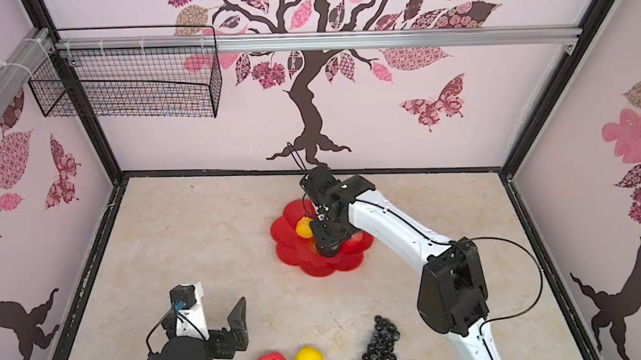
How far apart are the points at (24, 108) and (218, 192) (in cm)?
50.7
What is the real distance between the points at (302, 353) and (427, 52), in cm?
76.1
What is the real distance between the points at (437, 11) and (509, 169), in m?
0.57
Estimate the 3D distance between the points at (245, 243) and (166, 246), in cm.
20.4
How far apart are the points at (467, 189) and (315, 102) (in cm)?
50.9
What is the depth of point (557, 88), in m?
1.03
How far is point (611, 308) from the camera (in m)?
0.92
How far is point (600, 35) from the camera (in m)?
0.92
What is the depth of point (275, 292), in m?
0.99
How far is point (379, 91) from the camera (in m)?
1.09
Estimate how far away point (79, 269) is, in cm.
108.2
